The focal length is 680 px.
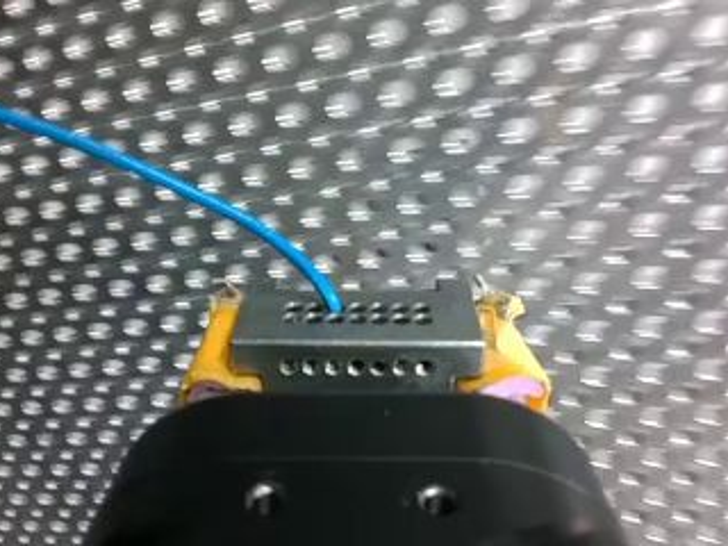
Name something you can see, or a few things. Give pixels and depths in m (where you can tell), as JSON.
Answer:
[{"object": "grey connector", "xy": [365, 349], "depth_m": 0.109}, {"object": "blue cable", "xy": [103, 155]}]

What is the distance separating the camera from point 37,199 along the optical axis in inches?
11.90

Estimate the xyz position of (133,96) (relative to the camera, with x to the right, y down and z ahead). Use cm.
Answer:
(-9.0, -6.9, 27.0)

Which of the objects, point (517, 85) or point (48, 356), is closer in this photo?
point (517, 85)

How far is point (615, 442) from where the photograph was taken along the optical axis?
0.915 feet

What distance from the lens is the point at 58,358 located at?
336mm

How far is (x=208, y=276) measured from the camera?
29.6cm

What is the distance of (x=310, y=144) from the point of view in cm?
25.9

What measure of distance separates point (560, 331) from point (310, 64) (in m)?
0.138

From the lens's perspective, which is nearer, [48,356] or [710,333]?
[710,333]

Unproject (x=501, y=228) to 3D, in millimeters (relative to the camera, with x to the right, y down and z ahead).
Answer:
(51, -17, 256)

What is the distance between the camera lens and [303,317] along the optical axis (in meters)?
0.116

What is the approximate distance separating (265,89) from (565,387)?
0.542ft

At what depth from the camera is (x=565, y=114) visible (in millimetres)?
234

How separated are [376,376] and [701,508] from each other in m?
0.233

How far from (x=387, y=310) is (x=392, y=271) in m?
0.157

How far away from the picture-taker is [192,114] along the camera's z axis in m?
0.267
